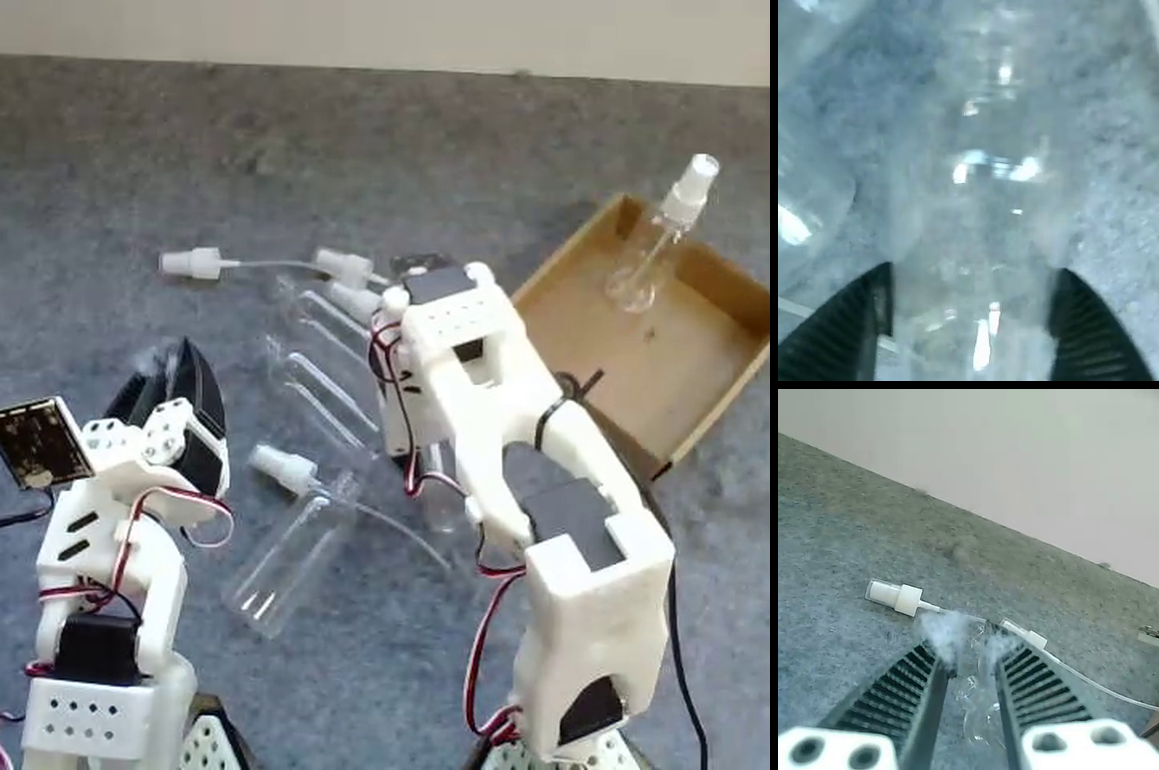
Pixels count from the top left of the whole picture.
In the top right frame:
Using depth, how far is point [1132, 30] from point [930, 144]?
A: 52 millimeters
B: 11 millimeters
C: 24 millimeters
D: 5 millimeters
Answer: A
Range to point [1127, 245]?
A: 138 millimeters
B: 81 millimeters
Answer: A
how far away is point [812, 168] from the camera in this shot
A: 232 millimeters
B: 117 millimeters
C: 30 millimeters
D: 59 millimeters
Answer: B
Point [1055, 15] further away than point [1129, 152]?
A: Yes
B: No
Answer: B
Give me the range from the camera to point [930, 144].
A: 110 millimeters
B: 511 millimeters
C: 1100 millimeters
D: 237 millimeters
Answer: A
